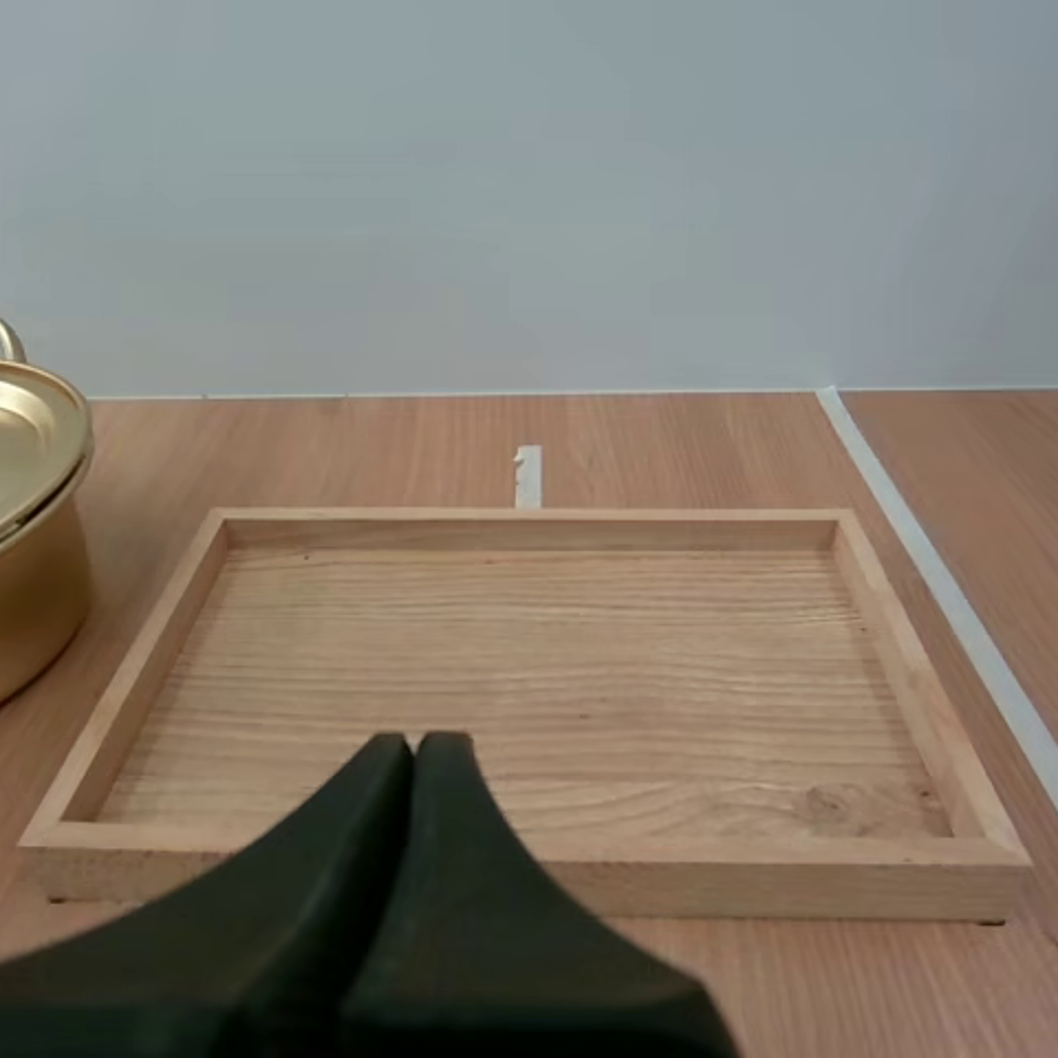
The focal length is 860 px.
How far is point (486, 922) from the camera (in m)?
0.065
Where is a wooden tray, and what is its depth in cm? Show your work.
Position in the image: (697, 695)
Edge pixels: (97, 708), (954, 715)
Apparent size = sqrt((954 - 97)^2 + (715 - 708)^2) = 857 px
Actual size: about 26.0 cm
Distance = focal length * actual size / apparent size = 860 * 26.0 / 857 = 26.1 cm
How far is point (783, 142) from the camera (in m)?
0.397
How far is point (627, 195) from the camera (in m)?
0.414
